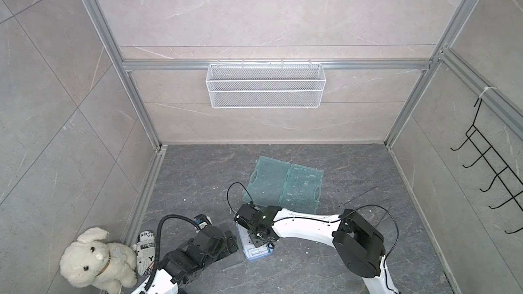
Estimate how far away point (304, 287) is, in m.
0.808
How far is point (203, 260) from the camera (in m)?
0.629
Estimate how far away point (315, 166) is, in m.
1.139
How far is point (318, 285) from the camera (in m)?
0.812
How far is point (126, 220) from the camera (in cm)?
102.3
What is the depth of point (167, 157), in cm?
118.1
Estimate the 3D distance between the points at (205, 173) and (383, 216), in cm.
77.9
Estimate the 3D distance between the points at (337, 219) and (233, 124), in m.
0.778
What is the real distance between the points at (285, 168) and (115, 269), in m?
0.748
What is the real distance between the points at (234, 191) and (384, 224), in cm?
61.9
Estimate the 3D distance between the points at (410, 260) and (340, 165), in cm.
46.7
